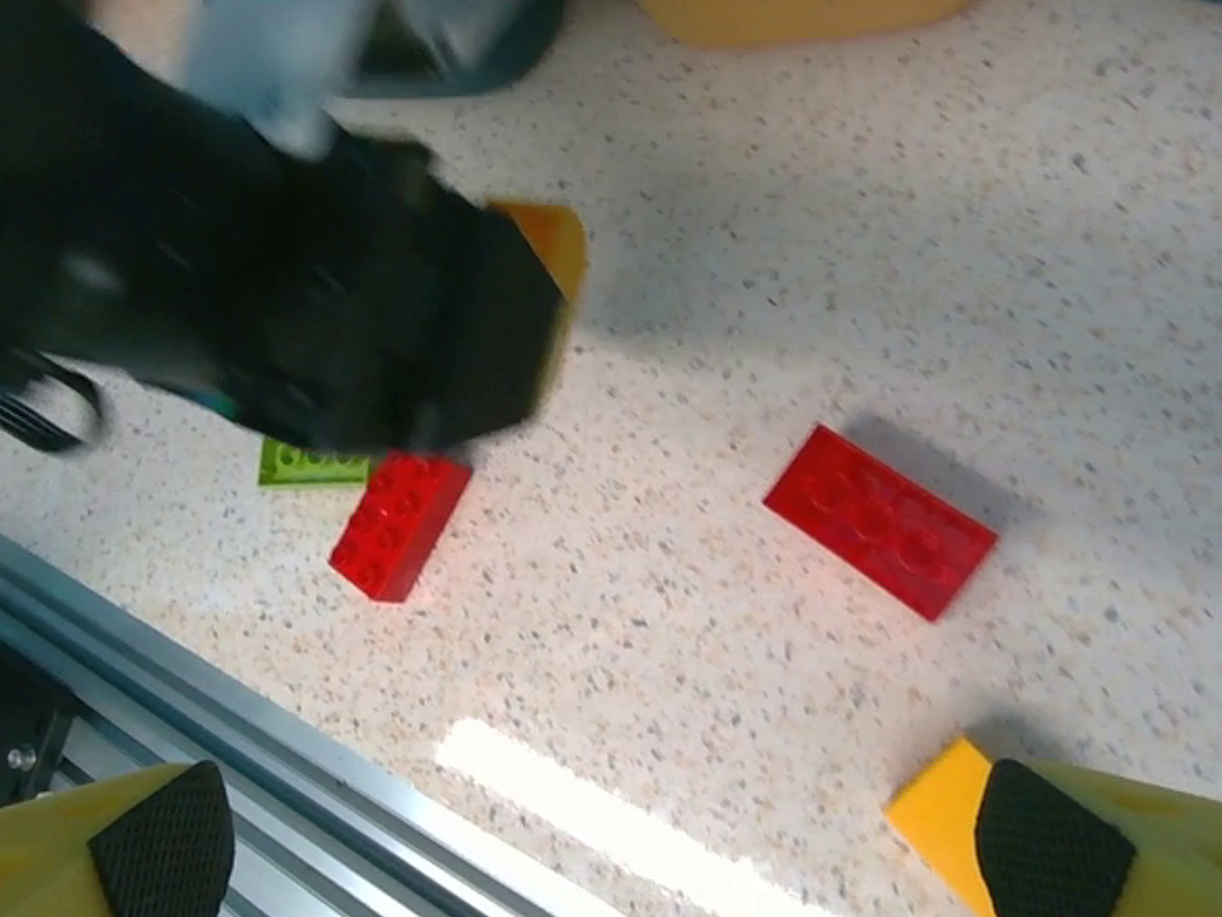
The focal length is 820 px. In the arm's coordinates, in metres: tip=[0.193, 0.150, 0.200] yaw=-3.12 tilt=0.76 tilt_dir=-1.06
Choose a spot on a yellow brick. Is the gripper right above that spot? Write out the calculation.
Yellow brick: at (934, 813)
Going straight down, the gripper lands at: (846, 709)
Gap right in the image ≈ 0.025 m
Gap up in the image ≈ -0.026 m
Image right, in the arm's axes = (cos(yaw), sin(yaw)) = (cos(-3.12), sin(-3.12)) = (-1.000, -0.022)
Image up, in the arm's axes = (-sin(yaw), cos(yaw)) = (0.022, -1.000)
Move = gap right * image right + gap up * image up = 0.025 * (-1.000, -0.022) + (-0.026) * (0.022, -1.000) = (-0.026, 0.025) m
Target = tip + move = (0.193, 0.150) + (-0.026, 0.025) = (0.167, 0.175) m
Distance to move = sqrt((-0.026)^2 + 0.025^2) = 0.036 m
Lined up (within 0.02 m)? 0.036 >= 0.02, so no
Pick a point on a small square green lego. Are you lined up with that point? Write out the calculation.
Small square green lego: at (283, 467)
Going straight down, the gripper lands at: (846, 709)
Gap right in the image ≈ -0.240 m
Gap up in the image ≈ 0.105 m
Image right, in the arm's axes = (cos(yaw), sin(yaw)) = (cos(-3.12), sin(-3.12)) = (-1.000, -0.022)
Image up, in the arm's axes = (-sin(yaw), cos(yaw)) = (0.022, -1.000)
Move = gap right * image right + gap up * image up = -0.240 * (-1.000, -0.022) + 0.105 * (0.022, -1.000) = (0.242, -0.100) m
Target = tip + move = (0.193, 0.150) + (0.242, -0.100) = (0.435, 0.050) m
Distance to move = sqrt(0.242^2 + (-0.100)^2) = 0.262 m
Lined up (within 0.02 m)? 0.262 >= 0.02, so no
